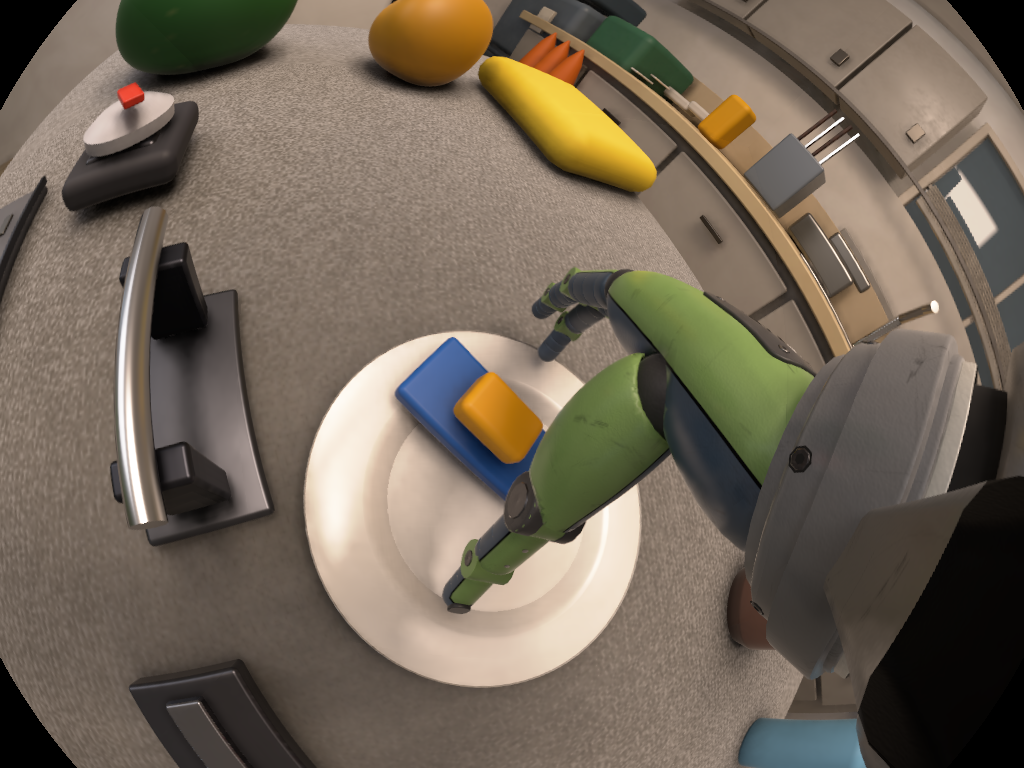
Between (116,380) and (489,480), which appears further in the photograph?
(489,480)

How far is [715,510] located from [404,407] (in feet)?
0.539

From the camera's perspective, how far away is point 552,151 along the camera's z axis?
16.51 inches

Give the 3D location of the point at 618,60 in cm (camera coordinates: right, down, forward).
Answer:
(50.0, -152.0, 108.9)

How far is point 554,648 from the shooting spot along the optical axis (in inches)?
6.41

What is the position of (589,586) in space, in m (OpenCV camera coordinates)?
(0.049, 0.128, 0.193)

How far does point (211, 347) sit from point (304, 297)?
0.070m

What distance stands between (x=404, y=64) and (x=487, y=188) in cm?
27.1

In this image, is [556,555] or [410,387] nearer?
[410,387]

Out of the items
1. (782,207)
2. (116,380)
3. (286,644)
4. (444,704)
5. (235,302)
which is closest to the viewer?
(116,380)

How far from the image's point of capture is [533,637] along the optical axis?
0.162 m

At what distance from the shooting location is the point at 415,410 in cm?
17.7

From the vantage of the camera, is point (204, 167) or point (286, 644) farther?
point (204, 167)

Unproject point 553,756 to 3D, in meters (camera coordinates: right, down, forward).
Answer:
(0.028, 0.250, 0.137)

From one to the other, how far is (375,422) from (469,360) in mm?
64

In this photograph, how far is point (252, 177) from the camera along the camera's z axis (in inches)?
8.06

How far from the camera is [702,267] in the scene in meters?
1.079

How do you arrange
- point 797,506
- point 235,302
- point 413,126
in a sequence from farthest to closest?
point 413,126, point 235,302, point 797,506

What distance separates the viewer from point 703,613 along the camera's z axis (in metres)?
0.247

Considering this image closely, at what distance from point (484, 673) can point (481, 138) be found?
0.552 metres

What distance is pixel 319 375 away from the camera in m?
0.183

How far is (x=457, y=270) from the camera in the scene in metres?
0.269

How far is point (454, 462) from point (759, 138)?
1996 mm
